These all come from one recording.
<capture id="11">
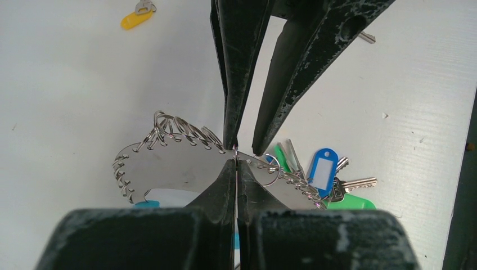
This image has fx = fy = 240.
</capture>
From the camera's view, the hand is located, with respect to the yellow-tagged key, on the right.
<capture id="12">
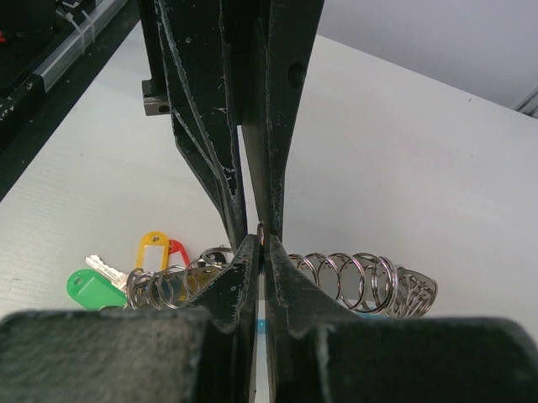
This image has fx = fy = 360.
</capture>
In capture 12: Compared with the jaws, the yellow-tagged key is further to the left in the image.
